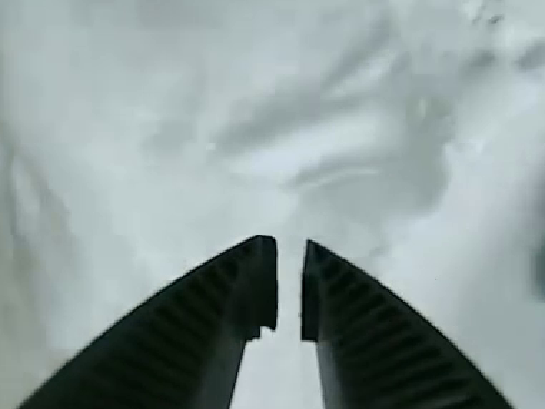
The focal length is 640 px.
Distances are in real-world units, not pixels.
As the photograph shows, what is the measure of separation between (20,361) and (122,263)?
46 millimetres

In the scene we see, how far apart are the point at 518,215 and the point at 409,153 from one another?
0.048 meters

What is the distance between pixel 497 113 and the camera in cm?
23.6

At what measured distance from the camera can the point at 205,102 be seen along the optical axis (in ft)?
0.739

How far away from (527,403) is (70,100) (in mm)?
199

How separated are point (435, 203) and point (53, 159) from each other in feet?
0.444

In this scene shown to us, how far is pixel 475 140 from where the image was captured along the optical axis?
9.28 inches

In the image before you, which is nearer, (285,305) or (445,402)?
(445,402)

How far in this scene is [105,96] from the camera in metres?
0.222

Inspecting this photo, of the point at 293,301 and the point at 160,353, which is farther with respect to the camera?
the point at 293,301

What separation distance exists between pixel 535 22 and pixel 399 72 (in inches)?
2.21

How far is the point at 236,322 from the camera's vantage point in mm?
117

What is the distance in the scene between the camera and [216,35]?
223 millimetres

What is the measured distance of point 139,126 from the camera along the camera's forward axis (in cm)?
22.4

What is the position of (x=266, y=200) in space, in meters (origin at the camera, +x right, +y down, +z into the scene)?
(-0.002, -0.001, 0.230)

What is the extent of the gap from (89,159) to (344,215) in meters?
0.091

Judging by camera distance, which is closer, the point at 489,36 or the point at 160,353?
the point at 160,353

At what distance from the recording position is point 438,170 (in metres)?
0.235

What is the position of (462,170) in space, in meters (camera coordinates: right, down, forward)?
(0.071, -0.012, 0.236)

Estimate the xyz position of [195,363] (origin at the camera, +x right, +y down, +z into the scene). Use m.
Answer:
(-0.011, 0.024, 0.099)

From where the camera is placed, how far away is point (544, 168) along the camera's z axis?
0.784ft
